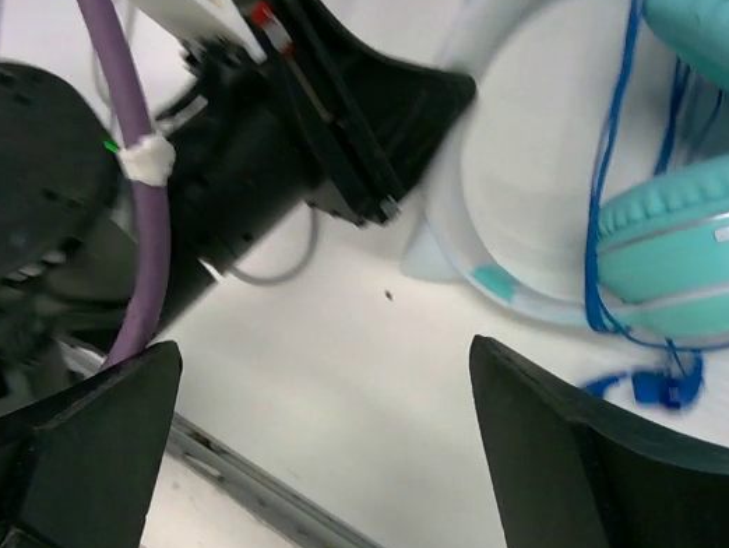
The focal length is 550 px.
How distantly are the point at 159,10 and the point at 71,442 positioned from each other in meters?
0.155

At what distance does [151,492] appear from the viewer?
12.4 centimetres

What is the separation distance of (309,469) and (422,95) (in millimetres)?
235

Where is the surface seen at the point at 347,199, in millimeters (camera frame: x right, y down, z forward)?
(-7, -30, 220)

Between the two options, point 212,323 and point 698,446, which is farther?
point 212,323

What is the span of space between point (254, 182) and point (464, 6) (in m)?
0.159

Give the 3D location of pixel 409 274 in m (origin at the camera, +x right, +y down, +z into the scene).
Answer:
(0.025, 0.000, 0.309)

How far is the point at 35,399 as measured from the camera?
184 mm

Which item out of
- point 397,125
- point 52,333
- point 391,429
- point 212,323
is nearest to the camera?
point 52,333

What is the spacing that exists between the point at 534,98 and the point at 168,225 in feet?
0.632

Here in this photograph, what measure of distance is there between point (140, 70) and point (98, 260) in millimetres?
343

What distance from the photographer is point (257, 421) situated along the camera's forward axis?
14.60 inches

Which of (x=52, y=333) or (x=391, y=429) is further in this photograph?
(x=391, y=429)

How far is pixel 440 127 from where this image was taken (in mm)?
263

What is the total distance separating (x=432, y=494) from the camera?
0.304m

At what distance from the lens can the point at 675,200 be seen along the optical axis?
0.180 metres

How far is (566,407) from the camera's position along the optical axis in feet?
0.311

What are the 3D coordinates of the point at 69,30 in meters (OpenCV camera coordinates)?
(-0.260, -0.214, 0.472)

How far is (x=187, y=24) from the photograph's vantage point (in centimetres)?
18.9

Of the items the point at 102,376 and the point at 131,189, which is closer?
the point at 102,376

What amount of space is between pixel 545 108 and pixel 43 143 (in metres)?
0.220

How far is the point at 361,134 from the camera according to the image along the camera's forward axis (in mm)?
220

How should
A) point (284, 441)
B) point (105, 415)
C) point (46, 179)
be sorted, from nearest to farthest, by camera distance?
1. point (105, 415)
2. point (46, 179)
3. point (284, 441)
